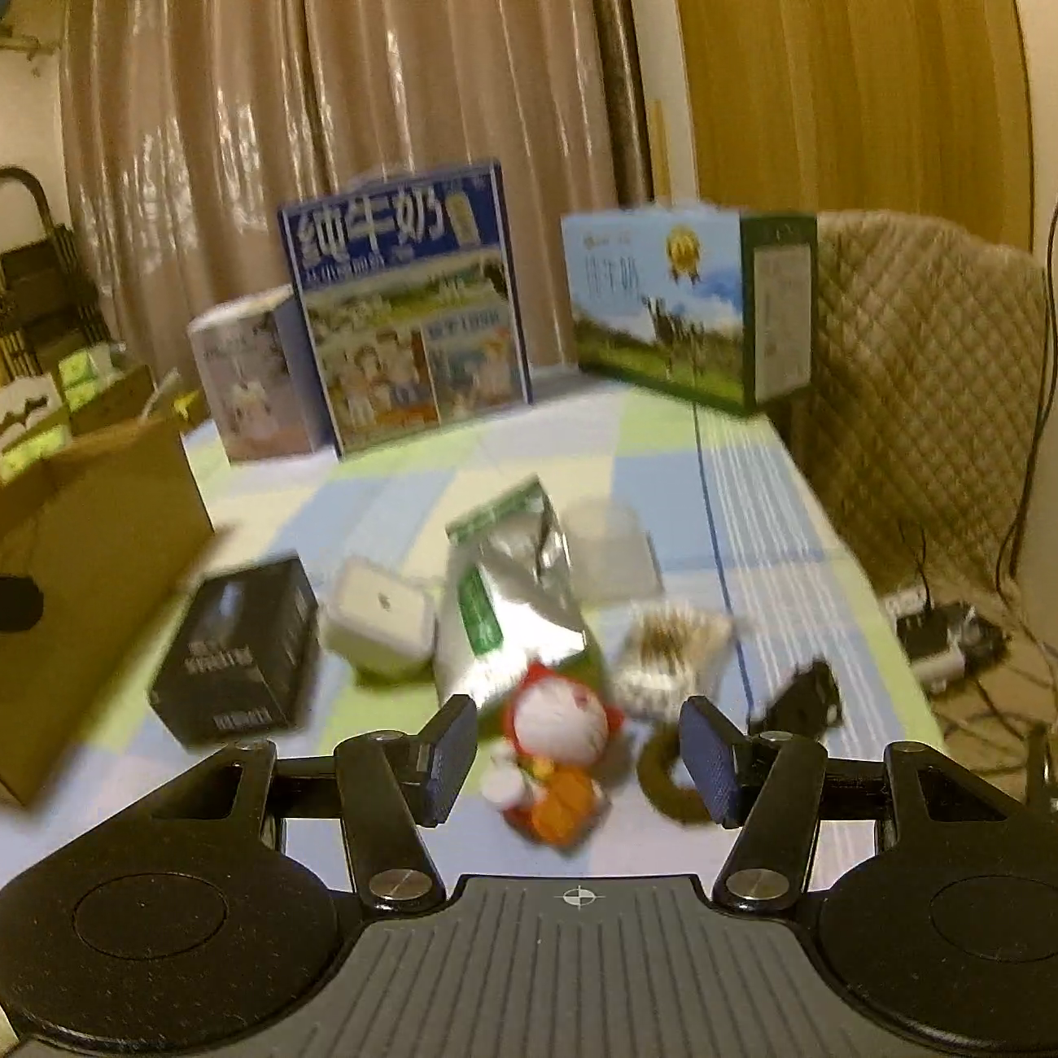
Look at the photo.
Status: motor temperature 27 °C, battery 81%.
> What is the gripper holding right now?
Nothing, its jaws are empty.
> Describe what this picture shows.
An open gripper faces a table with a checked cloth, holding a cat-like figurine, a silver packet, small boxes and other items, with larger printed boxes and curtains behind.
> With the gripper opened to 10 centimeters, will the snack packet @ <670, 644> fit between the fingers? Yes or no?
Yes.
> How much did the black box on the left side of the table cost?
I can't tell its price from the photo.
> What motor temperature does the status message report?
The motor temperature is reported as 27 °C.
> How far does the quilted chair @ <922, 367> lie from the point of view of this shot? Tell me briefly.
Approximately 67 centimeters.
